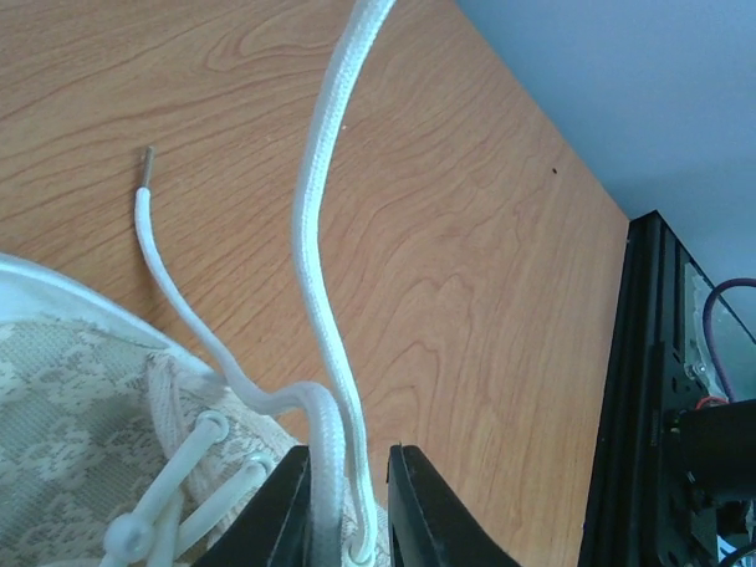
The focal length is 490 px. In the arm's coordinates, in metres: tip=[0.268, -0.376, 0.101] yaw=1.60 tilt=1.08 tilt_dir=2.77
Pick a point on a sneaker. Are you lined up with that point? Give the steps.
Sneaker: pixel (113, 453)
Going straight down, the gripper lands at: (197, 516)
Offset right in the image ≈ -0.036 m
Offset up in the image ≈ 0.010 m
Image right, in the arm's axes = (cos(yaw), sin(yaw)) = (cos(1.60), sin(1.60)) = (-0.029, 1.000)
Image up, in the arm's axes = (-sin(yaw), cos(yaw)) = (-1.000, -0.029)
Move = offset right * image right + offset up * image up = -0.036 * (-0.029, 1.000) + 0.010 * (-1.000, -0.029) = (-0.009, -0.036) m
New position = tip + move = (0.268, -0.376) + (-0.009, -0.036) = (0.259, -0.412) m
Distance to move = sqrt((-0.009)^2 + (-0.036)^2) = 0.037 m
Lined up (within 0.02 m)? 0.037 >= 0.02, so no
